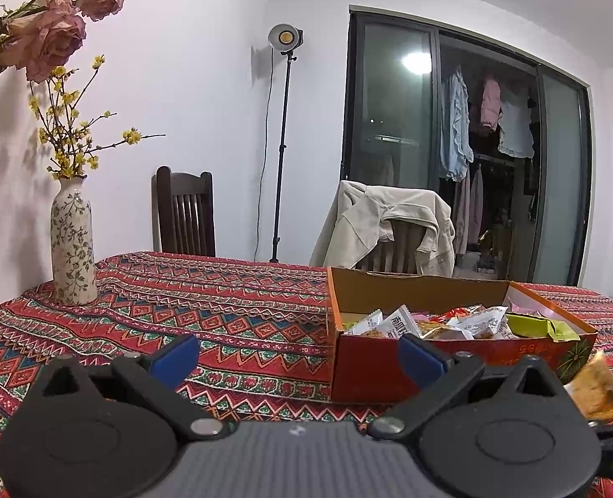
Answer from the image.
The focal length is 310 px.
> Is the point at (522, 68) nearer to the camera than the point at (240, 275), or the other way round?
It's the point at (240, 275).
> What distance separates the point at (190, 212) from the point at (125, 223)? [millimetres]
About 356 millimetres, straight-line.
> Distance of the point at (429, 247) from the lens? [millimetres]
I'd estimate 1197 millimetres.
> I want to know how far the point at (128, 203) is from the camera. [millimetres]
The point at (128, 203) sits about 684 millimetres away.
